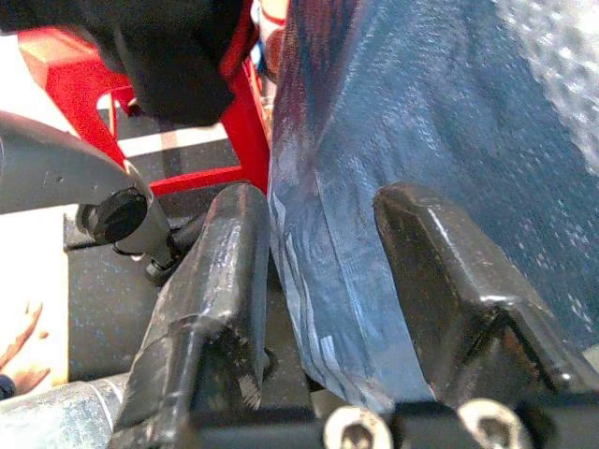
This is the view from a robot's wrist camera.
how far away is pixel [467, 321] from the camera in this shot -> 6 cm
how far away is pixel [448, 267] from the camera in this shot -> 6 cm
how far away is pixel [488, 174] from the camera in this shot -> 15 cm
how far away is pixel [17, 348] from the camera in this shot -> 80 cm
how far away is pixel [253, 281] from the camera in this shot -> 7 cm
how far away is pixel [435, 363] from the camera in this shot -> 7 cm
